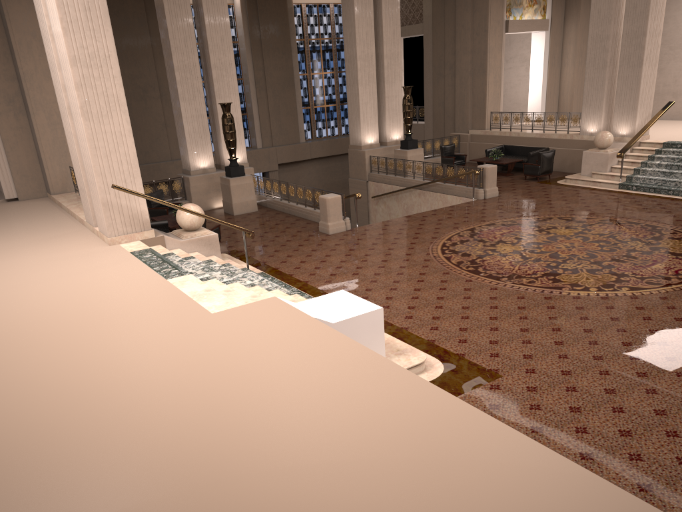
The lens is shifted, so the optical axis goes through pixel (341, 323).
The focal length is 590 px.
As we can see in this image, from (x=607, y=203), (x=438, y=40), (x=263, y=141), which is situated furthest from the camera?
(x=263, y=141)

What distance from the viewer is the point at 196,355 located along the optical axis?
5.37m

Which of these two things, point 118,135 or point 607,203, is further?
point 607,203

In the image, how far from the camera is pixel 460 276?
9.83m

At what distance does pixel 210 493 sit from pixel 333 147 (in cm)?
2393

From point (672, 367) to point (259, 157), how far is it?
66.2ft

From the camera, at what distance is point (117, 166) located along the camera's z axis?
9152mm

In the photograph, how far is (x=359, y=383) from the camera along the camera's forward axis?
4669mm

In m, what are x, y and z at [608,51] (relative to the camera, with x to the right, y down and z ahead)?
(7.38, -7.49, 16.20)

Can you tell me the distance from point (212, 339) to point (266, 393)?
4.29 feet

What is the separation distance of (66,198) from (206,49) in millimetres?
5707

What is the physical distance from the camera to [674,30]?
19928 mm

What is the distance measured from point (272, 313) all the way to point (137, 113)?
18.1 metres

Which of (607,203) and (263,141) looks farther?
(263,141)

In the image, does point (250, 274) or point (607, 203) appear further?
point (607, 203)

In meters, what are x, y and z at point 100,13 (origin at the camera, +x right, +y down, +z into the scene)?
(-3.45, -4.45, 8.44)

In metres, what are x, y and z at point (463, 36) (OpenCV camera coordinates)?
(4.26, -9.95, 20.35)

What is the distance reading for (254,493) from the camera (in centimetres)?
351

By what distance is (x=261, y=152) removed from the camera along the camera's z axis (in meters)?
24.0

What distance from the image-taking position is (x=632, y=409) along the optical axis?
579 cm

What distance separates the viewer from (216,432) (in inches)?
163

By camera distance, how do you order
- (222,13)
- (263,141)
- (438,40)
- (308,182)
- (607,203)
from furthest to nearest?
(308,182)
(263,141)
(438,40)
(222,13)
(607,203)

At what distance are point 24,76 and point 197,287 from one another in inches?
364
